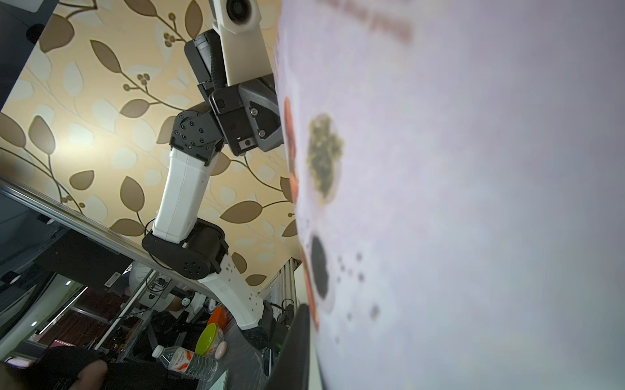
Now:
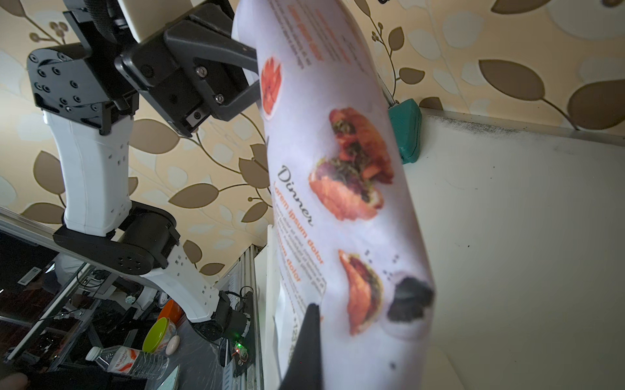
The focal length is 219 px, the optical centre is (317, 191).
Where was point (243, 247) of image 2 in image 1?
[283, 260]
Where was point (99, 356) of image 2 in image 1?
[162, 354]
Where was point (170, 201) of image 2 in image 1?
[221, 217]
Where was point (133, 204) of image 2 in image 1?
[197, 219]
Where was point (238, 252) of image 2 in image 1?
[278, 264]
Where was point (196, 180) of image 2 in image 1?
[243, 198]
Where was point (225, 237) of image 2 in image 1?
[267, 250]
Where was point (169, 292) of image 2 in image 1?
[221, 297]
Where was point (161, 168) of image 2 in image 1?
[215, 188]
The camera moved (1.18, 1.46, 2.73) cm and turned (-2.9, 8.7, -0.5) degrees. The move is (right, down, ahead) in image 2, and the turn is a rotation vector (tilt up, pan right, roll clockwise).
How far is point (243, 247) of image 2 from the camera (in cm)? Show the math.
Match in image 1: (283, 260)
Lens distortion: small
Without the rotation = (283, 260) rotated by (2.9, -8.7, 0.5) degrees = (248, 250)
Parallax in x = 248 - 243 = 5 px, too small to triangulate
Depth by eye ~ 90.3 cm
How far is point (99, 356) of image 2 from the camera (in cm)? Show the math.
Match in image 1: (162, 354)
Lens distortion: small, but non-square pixels can throw off triangulation
Depth by eye ~ 71.0 cm
